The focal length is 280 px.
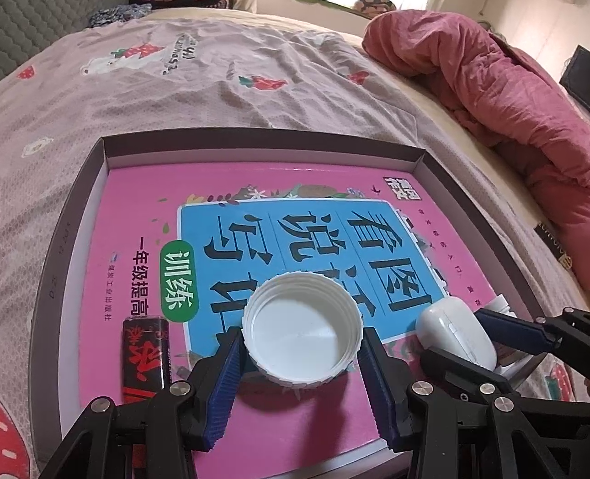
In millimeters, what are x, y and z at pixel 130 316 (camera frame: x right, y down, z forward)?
(-82, 36, 119)

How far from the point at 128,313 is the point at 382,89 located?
52.7 cm

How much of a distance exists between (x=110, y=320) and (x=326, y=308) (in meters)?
0.107

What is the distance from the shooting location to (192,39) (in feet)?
1.509

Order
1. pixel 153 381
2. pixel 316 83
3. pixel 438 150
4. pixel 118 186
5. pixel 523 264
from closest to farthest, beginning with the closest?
pixel 153 381, pixel 118 186, pixel 523 264, pixel 438 150, pixel 316 83

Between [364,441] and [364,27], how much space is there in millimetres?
3270

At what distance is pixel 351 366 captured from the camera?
130 millimetres

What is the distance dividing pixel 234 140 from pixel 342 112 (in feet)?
0.717

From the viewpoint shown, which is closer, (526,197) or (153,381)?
(153,381)

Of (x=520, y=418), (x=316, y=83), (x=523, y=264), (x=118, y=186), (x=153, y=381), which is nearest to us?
(x=520, y=418)

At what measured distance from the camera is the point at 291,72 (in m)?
0.414

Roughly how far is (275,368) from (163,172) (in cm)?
16.1

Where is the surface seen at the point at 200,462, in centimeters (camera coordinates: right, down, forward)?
(-4.0, 9.0, 8.4)

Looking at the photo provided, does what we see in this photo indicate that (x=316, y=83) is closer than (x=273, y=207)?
No

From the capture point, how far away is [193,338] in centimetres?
12.2

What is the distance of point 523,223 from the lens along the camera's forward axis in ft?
1.081

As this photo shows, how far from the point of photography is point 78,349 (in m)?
0.099

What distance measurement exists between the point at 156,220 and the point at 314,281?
10.7 centimetres

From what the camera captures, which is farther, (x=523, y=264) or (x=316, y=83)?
(x=316, y=83)

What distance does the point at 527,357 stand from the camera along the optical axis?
130mm

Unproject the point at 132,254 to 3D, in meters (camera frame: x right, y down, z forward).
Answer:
(-0.093, 0.007, 0.143)

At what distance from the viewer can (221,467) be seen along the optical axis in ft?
0.280

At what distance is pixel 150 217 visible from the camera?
6.41 inches
